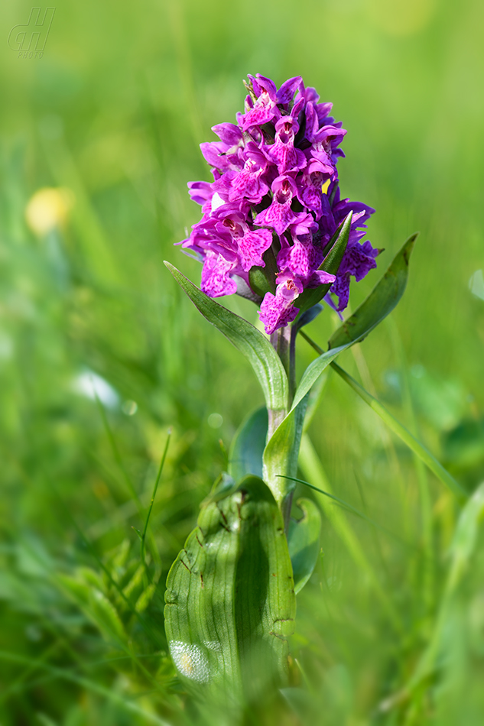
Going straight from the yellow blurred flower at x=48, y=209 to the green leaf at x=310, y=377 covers 20cm.
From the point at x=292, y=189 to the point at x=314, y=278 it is 2cm.
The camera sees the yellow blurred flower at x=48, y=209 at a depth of 30cm.
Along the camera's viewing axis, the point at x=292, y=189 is 14cm out.
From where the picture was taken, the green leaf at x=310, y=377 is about 14cm away.
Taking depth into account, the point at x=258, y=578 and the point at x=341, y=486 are 5cm apart.
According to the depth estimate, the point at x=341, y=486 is 19cm from the camera.
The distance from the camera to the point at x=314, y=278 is 14cm.
